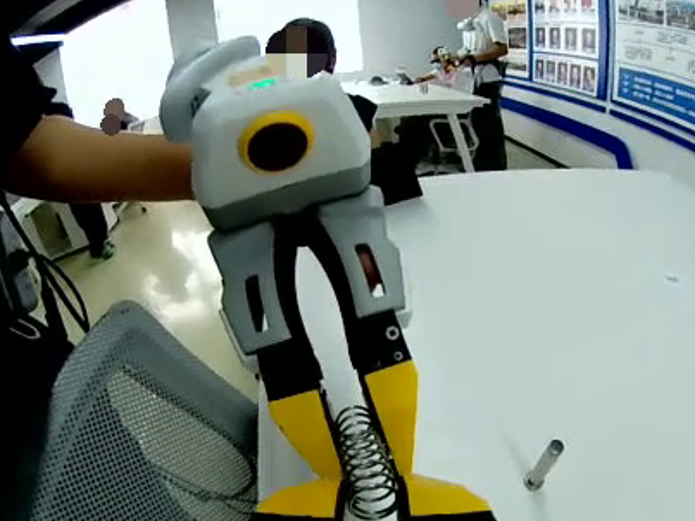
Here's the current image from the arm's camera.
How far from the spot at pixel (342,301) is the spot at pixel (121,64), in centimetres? around 535.3 centimetres
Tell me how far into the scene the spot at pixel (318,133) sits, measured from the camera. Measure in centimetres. around 13.5 centimetres
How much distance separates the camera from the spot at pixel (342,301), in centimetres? around 15.8 centimetres
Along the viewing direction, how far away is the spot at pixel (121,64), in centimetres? around 365.0 centimetres
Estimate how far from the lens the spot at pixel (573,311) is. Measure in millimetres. around 374 millimetres
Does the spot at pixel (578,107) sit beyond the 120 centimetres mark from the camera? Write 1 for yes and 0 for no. 1
